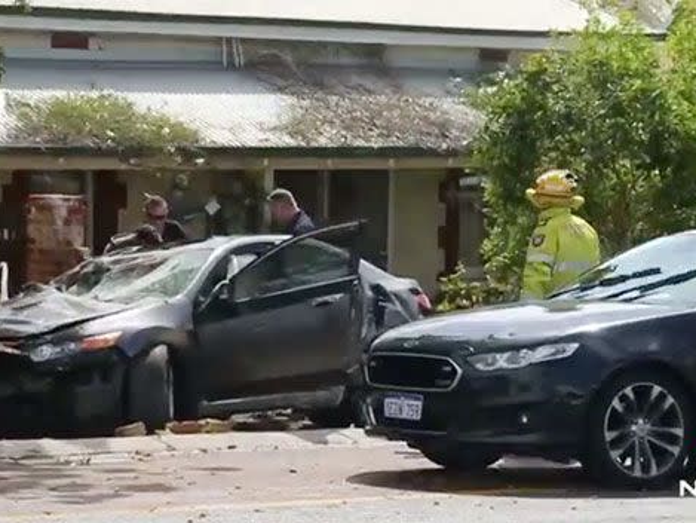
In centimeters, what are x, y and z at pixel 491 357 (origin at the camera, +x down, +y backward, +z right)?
(53, -1176, 80)

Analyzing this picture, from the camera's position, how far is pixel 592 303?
1250cm

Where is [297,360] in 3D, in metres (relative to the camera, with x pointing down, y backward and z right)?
(0.73, -15.62, -0.37)

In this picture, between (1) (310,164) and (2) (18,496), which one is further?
(1) (310,164)

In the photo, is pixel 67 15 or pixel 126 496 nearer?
pixel 126 496

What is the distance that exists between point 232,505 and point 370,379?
173 cm

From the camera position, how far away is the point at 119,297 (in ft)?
50.5

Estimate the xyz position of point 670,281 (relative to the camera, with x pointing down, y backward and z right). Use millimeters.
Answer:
(120, -12669, 1928)

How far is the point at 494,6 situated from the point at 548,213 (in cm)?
1420

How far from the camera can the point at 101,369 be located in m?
14.5

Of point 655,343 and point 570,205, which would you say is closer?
point 655,343

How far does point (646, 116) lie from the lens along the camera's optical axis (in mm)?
18435

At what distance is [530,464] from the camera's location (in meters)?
13.3

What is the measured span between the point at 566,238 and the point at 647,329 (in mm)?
2599

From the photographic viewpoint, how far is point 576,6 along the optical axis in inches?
1141

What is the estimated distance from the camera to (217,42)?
25940 mm

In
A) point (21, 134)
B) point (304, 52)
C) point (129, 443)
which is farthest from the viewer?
point (304, 52)

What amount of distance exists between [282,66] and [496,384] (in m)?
14.8

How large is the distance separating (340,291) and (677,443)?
4.59m

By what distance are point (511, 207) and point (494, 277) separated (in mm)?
671

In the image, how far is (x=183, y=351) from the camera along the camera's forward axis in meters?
15.0

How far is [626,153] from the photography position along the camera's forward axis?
18.5m

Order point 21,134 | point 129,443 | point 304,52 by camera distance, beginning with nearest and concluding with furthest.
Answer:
point 129,443 → point 21,134 → point 304,52
